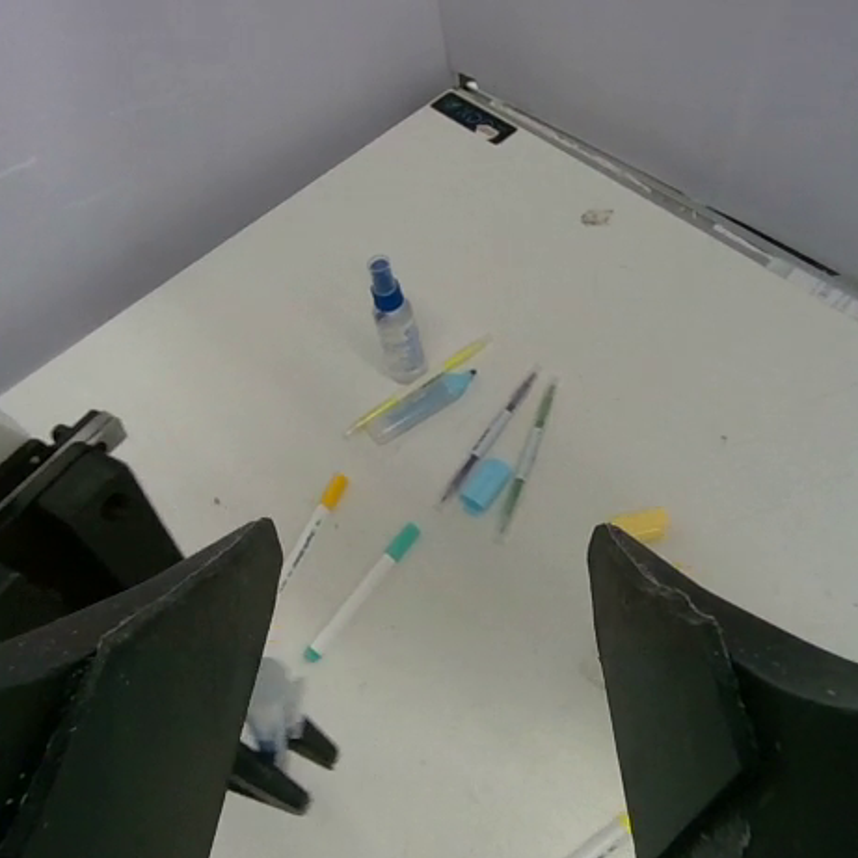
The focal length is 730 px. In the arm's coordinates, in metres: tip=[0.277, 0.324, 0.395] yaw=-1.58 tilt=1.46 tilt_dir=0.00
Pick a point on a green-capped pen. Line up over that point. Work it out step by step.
Green-capped pen: pixel (527, 456)
Where the gripper would land: (525, 799)
Gap right in the image ≈ 0.013 m
Gap up in the image ≈ 0.248 m
Image right, in the arm's axes = (cos(yaw), sin(yaw)) = (cos(-1.58), sin(-1.58)) = (-0.009, -1.000)
Image up, in the arm's axes = (-sin(yaw), cos(yaw)) = (1.000, -0.009)
Move = gap right · image right + gap up · image up = 0.013 · (-0.009, -1.000) + 0.248 · (1.000, -0.009) = (0.248, -0.015) m
New position = tip + move = (0.277, 0.324) + (0.248, -0.015) = (0.525, 0.309) m
Length of the move = √(0.248² + (-0.015)²) = 0.248 m
Already lined up (within 0.02 m)? 0.248 ≥ 0.02, so no
